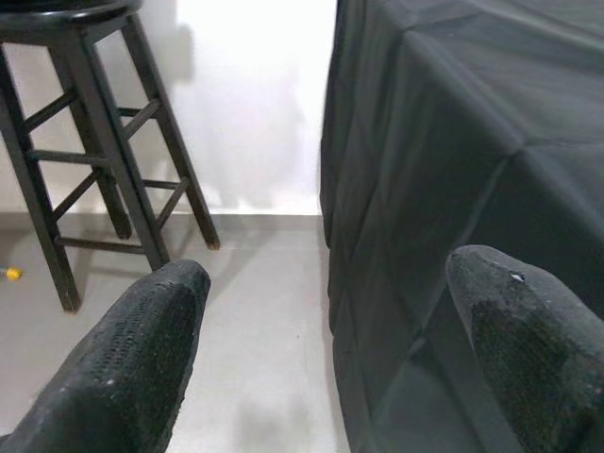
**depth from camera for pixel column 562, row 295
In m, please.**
0.071 metres

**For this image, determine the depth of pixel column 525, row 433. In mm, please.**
66 millimetres

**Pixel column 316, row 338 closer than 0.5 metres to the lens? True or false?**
false

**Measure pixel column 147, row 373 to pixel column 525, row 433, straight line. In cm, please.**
6.6 centimetres

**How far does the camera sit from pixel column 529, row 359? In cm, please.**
6.8 centimetres

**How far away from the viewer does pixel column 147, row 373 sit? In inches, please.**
2.6 inches

